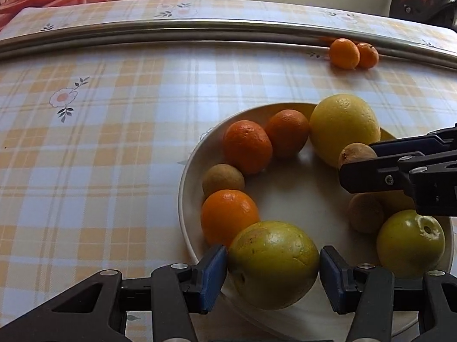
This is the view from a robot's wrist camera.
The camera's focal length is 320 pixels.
**Question:** Does the green fruit at (x=410, y=245) lie within pixel columns 0 to width / 2?
**Answer:** No.

**Question:** Viewed in portrait after a clockwise quarter-turn, does the green fruit at (x=410, y=245) lie toward the bottom or top?
**Answer:** Bottom.

